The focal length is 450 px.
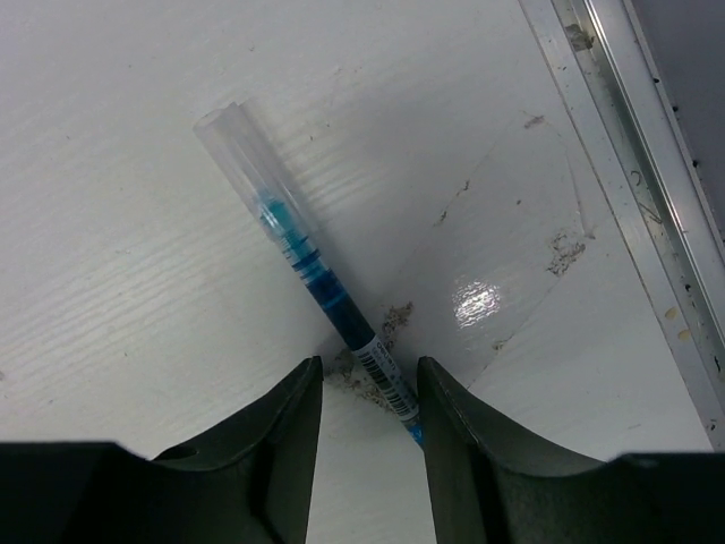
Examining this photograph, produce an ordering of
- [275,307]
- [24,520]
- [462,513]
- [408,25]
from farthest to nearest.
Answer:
[275,307], [408,25], [462,513], [24,520]

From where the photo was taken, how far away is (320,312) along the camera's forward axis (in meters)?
0.15

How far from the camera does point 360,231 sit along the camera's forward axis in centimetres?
14.2

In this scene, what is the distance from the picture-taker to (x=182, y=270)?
14.6 centimetres

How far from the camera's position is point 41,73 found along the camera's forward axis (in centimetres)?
13.0

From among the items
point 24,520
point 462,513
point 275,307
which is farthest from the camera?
point 275,307

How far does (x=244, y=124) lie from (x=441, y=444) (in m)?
0.10

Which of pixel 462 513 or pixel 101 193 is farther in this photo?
pixel 101 193

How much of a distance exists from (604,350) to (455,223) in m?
0.07

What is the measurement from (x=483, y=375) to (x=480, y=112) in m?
0.09

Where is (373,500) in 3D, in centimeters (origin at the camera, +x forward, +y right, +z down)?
(16.9, 0.1, 8.4)

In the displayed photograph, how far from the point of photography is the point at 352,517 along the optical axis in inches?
6.75

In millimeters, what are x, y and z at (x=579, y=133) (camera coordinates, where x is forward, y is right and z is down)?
(136, 64, -45)

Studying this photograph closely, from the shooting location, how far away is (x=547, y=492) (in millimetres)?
44

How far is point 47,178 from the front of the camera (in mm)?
138

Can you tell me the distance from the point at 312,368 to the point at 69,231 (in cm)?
9.2

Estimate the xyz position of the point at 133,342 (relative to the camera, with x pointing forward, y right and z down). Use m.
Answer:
(0.152, -0.082, 0.022)

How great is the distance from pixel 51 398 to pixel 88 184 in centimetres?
8.0

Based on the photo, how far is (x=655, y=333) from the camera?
0.15 m

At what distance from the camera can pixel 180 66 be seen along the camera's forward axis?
0.13m

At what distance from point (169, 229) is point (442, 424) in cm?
10.4

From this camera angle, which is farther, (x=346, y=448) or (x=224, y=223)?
(x=346, y=448)

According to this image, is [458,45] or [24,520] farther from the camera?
[458,45]
